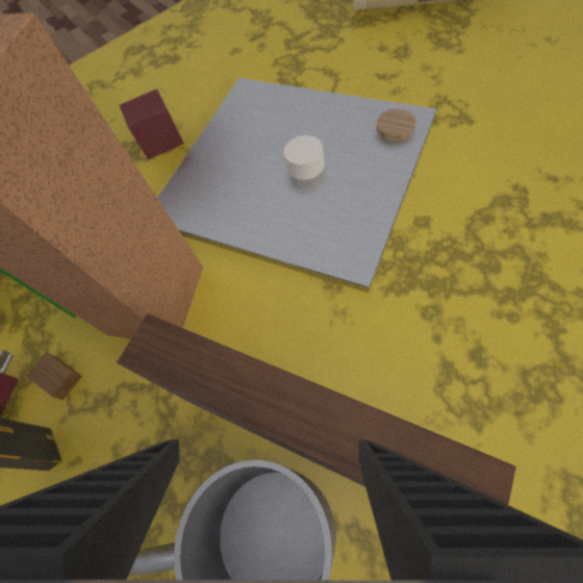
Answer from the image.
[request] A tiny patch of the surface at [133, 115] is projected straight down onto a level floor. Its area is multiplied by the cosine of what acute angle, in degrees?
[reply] 0
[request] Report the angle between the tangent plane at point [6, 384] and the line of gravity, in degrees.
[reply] 2
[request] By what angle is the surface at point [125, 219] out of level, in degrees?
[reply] 90
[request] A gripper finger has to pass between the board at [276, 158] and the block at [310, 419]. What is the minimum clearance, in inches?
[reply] 4
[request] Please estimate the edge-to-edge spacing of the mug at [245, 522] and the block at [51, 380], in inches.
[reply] 5
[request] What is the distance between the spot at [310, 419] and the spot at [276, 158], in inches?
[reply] 11
